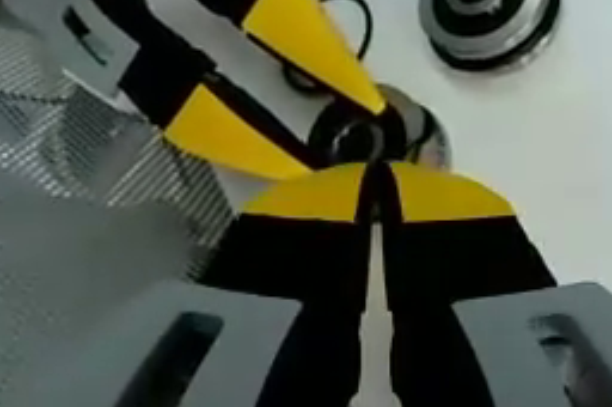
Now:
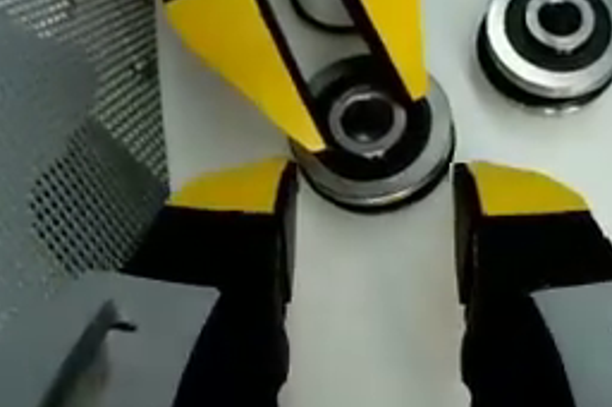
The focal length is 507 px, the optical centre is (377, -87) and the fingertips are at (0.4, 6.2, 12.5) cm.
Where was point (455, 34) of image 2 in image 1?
[413, 37]
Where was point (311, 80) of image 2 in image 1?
[308, 136]
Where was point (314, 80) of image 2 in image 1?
[310, 135]
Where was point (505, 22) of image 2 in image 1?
[435, 13]
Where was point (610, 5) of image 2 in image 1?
out of view
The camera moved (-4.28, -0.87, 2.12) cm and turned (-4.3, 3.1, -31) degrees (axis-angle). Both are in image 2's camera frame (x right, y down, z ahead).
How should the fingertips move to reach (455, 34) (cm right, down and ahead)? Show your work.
In image 1: (413, 37)
Lens distortion: small
Corrected for the turn = (413, 37) rotated by (4.3, -3.1, 31) degrees = (328, -7)
Disparity in x = 328 - 455 = -127 px
Pixels from centre = 328 - 377 = -49 px
Depth = (focal length * move right - pixels from centre * move ahead) / disparity = (507 * (-4.28) - (-49) * 2.12) / (-127) = (-2169.96 - (-103.88)) / (-127) = -2066.08 / (-127) = 16.3 cm
Right of the camera = (x - centre x) * depth / focal length = (455 - 377) * 16.3 / 507 = 2.5 cm
Down from the camera = (y - centre y) * depth / focal length = (34 - (-87)) * 16.3 / 507 = 3.9 cm
Offset = (right, down, depth) - fingertips = (2.5, 3.9, 16.3) - (0.4, 6.2, 12.5) = (2.1, -2.3, 3.8) cm
Between the fingers? no
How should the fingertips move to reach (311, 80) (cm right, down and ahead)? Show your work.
In image 1: (308, 136)
Lens distortion: too large to triangulate
Estimated depth ≈ 13.2 cm
Right of the camera ≈ -1.8 cm
Down from the camera ≈ 4.5 cm
Offset = (right, down, depth) - fingertips = (-1.8, 4.5, 13.2) - (0.4, 6.2, 12.5) = (-2.2, -1.7, 0.7) cm
Between the fingers? maybe
